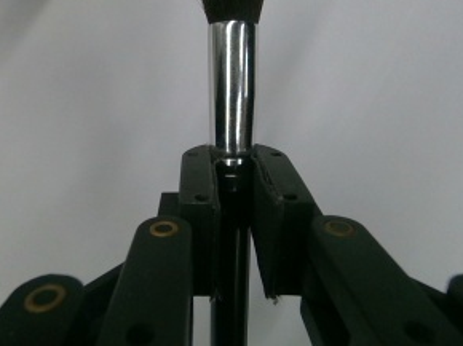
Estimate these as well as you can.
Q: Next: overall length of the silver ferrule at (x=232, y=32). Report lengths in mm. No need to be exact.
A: Roughly 33 mm.
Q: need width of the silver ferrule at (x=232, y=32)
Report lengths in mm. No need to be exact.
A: Roughly 10 mm.
